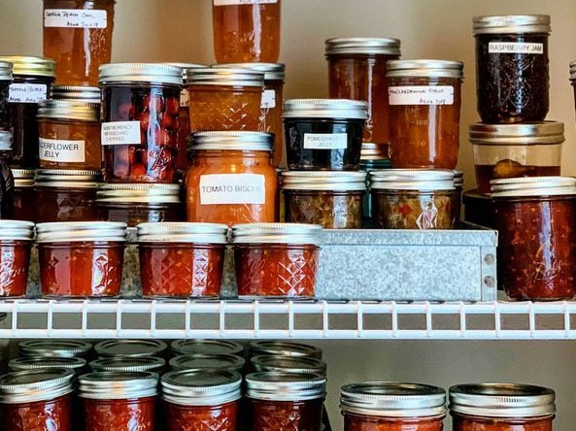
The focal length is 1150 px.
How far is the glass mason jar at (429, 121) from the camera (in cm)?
129.9
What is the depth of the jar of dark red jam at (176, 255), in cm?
113.1
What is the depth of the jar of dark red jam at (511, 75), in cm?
134.7
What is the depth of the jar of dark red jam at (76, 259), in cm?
113.3
